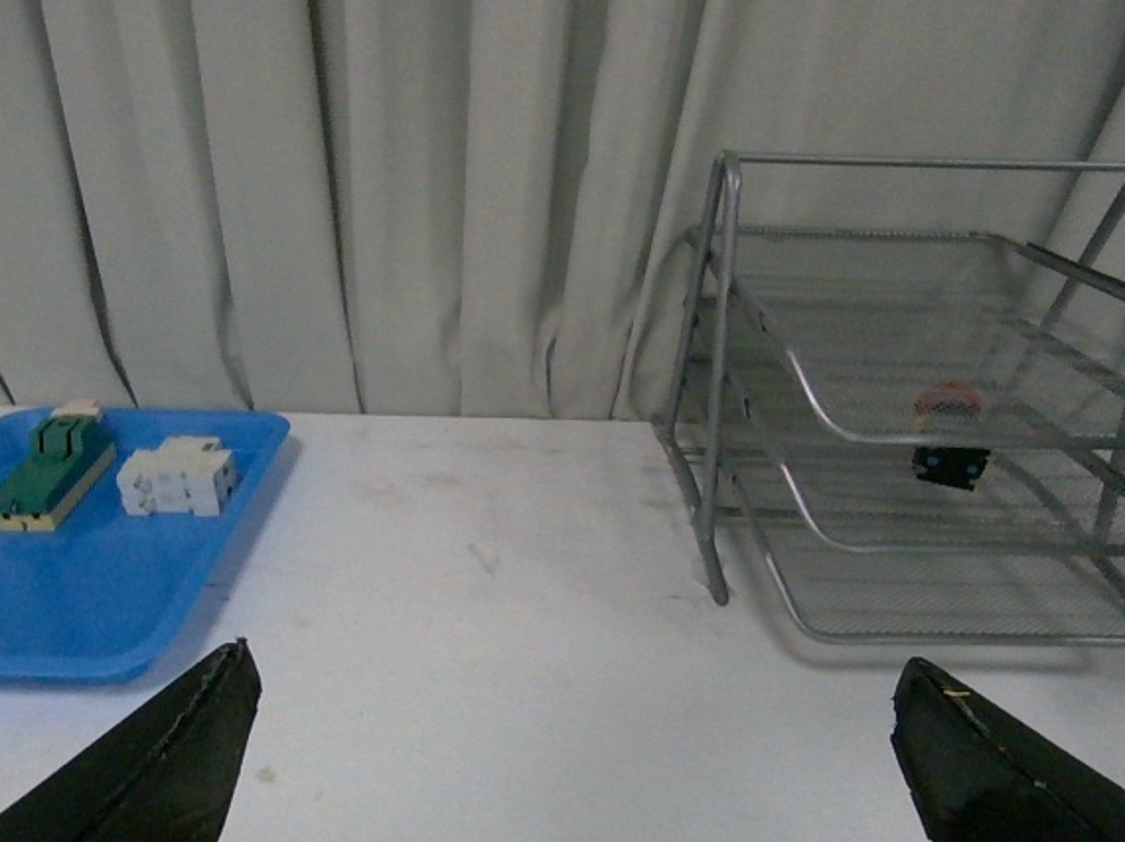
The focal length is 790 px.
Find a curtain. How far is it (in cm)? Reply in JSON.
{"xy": [356, 198], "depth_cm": 63.0}
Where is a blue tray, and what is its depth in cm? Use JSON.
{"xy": [38, 572], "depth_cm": 54.1}
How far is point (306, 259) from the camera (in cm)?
66.2
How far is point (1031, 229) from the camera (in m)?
0.627
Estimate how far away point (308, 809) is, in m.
0.379
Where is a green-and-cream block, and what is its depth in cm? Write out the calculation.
Location: (52, 468)
Opposite edges: (4, 530), (100, 415)
Span in the image = √((100 − 4)² + (530 − 415)²) = 150 px
Actual span ≈ 12.3 cm
Depth = focal length × actual span / span in the image = 790 × 12.3 / 150 = 64.8 cm
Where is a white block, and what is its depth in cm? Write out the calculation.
Location: (176, 478)
Opposite edges: (117, 476), (235, 476)
Span in the image = 235 − 117 = 118 px
Actual span ≈ 8.6 cm
Depth = focal length × actual span / span in the image = 790 × 8.6 / 118 = 57.6 cm
